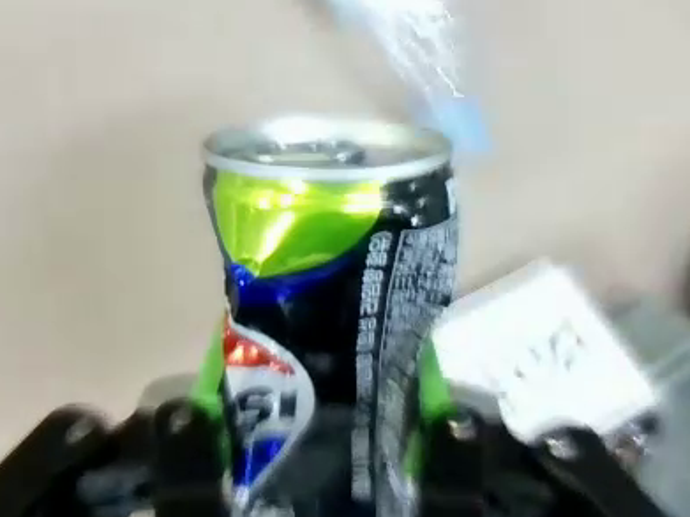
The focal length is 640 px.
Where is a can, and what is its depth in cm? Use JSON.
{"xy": [334, 210], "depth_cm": 11.0}
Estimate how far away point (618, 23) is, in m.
0.33
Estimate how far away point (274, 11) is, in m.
0.34
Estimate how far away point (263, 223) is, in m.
0.11
